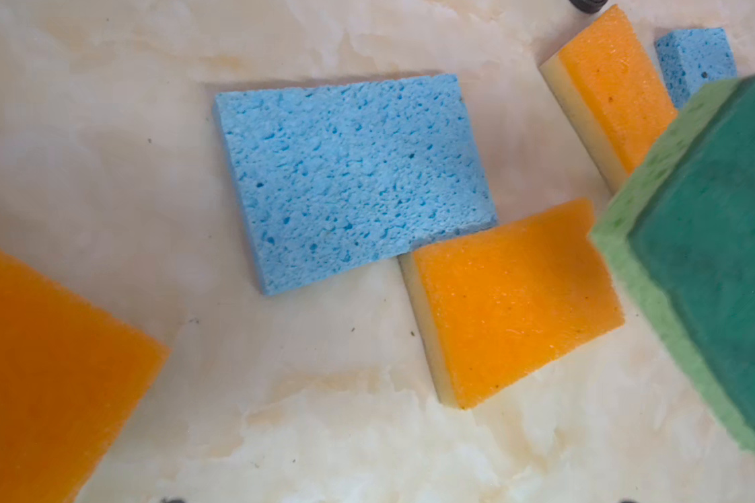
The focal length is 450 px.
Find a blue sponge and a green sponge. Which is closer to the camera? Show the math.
Blue sponge: pixel (357, 173), depth ≈ 19.6 cm
Green sponge: pixel (716, 234), depth ≈ 14.5 cm
Compare the depths: 14.5 < 19.6
Closer: green sponge
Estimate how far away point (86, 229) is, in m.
0.160
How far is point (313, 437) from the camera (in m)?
0.186
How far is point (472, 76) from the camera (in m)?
0.251
